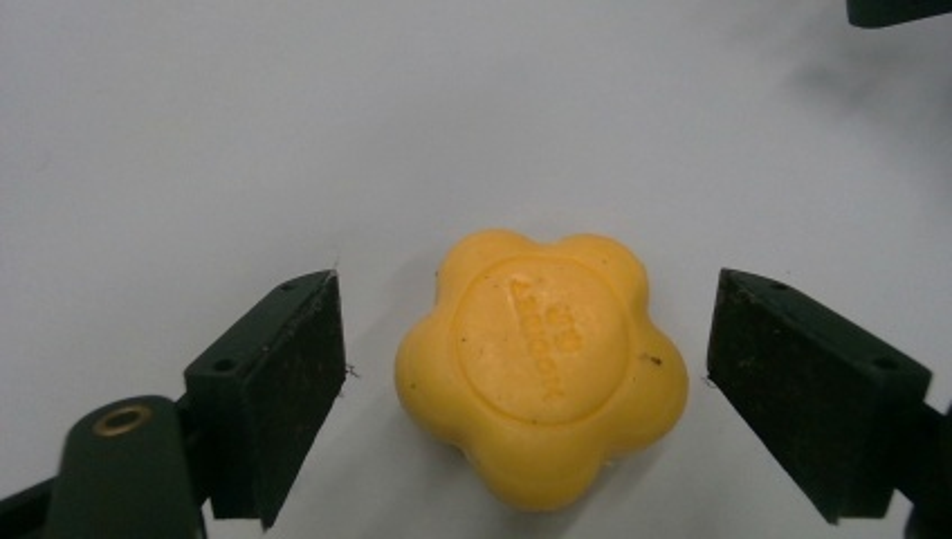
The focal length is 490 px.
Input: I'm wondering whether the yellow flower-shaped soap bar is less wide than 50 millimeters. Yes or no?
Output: No
